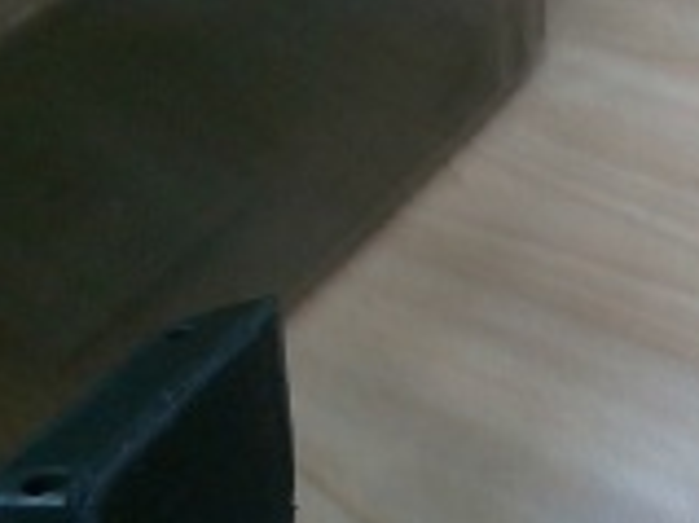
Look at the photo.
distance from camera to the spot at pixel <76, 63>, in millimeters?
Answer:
132
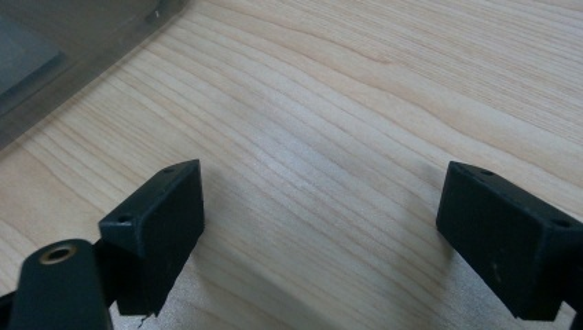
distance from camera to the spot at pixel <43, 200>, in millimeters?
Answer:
106
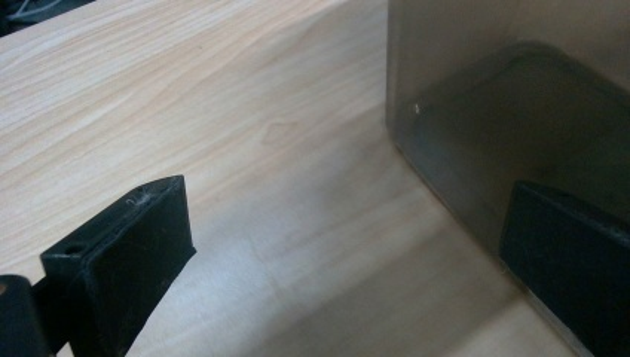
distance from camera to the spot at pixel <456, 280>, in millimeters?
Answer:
136
